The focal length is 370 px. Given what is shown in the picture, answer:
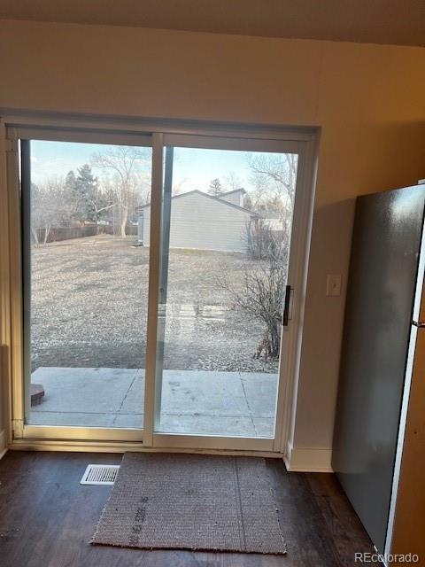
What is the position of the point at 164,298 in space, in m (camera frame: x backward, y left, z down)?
(-2.39, 0.32, 0.10)

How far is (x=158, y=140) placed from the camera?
2211mm

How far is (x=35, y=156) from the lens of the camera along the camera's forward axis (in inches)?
90.0

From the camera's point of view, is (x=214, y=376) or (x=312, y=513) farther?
(x=214, y=376)

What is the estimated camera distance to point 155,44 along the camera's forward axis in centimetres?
204

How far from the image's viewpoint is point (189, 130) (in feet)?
7.22

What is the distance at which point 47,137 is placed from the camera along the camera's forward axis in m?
2.23

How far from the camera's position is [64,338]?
8.04ft

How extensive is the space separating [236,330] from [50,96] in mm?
1776

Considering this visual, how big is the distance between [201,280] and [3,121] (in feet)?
4.96

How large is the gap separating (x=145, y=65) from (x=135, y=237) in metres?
0.99

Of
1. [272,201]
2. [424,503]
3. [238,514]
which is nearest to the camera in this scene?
[424,503]

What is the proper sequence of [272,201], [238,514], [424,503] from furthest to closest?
[272,201], [238,514], [424,503]

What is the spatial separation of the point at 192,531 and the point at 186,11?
2.60 m

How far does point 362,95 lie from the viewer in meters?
2.11

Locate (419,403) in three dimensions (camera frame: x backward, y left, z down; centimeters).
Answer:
(-154, -87, 50)

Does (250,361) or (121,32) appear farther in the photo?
(250,361)

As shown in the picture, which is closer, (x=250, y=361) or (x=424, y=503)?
(x=424, y=503)

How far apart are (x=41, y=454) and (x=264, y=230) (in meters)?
2.07

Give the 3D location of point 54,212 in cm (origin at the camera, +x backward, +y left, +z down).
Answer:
(-234, 101, -45)

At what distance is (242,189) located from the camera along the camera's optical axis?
91.3 inches

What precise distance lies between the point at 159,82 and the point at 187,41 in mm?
269

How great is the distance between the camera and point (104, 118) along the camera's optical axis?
214 centimetres
